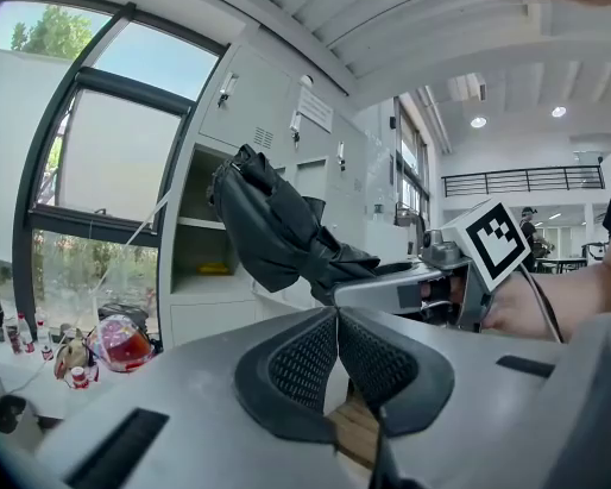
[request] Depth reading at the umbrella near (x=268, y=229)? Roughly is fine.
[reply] approximately 0.16 meters
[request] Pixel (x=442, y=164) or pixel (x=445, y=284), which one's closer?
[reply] pixel (x=445, y=284)
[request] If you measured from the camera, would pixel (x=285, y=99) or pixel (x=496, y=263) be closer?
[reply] pixel (x=496, y=263)
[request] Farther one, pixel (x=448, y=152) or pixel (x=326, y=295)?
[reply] pixel (x=448, y=152)
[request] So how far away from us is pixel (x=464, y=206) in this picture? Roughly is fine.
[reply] approximately 4.40 meters
